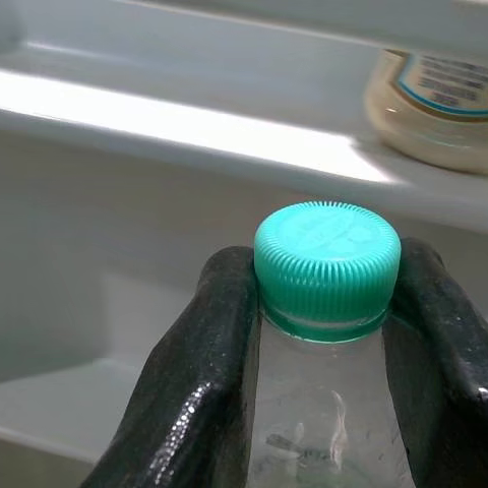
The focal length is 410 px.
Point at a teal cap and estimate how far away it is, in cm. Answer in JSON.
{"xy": [326, 266], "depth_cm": 7.3}
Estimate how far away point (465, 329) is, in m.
0.06
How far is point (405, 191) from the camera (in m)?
0.12
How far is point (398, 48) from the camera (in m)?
0.09
